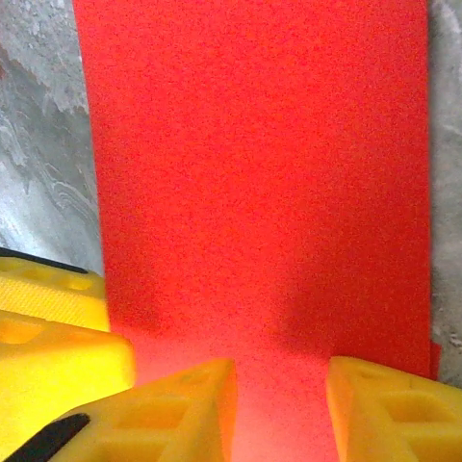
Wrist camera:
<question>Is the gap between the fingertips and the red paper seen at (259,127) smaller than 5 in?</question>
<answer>yes</answer>
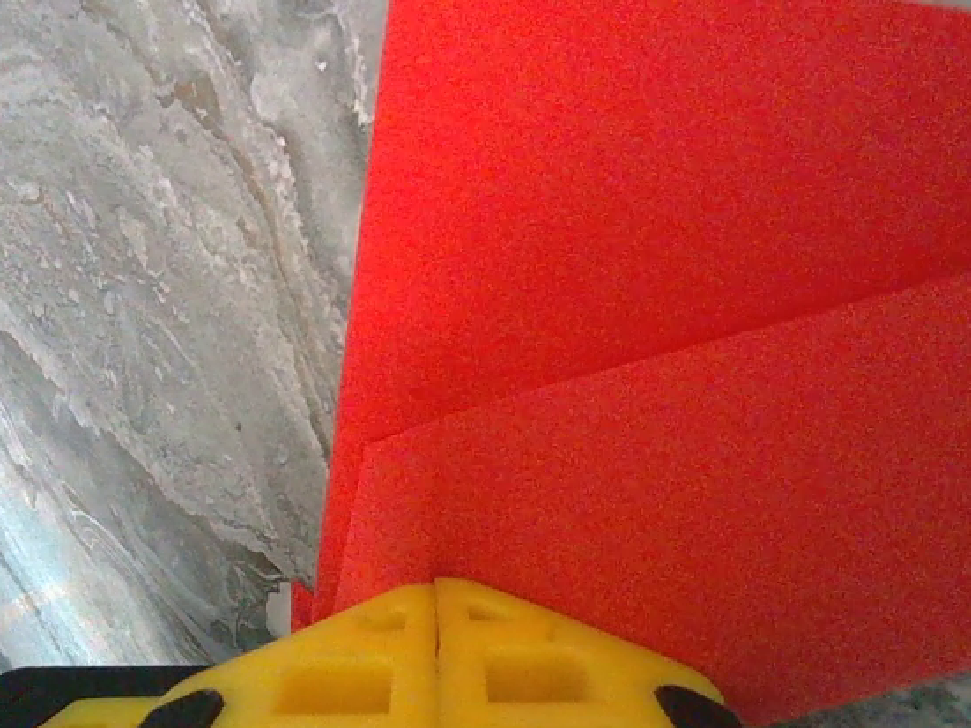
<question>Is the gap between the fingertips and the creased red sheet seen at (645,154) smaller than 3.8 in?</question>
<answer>yes</answer>
